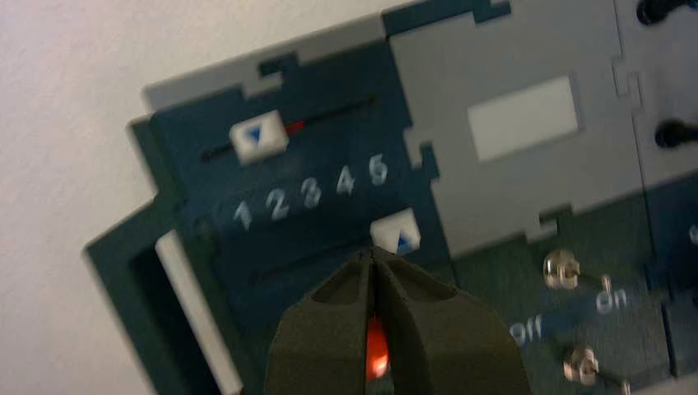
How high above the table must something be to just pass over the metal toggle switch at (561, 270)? Approximately 8.9 cm
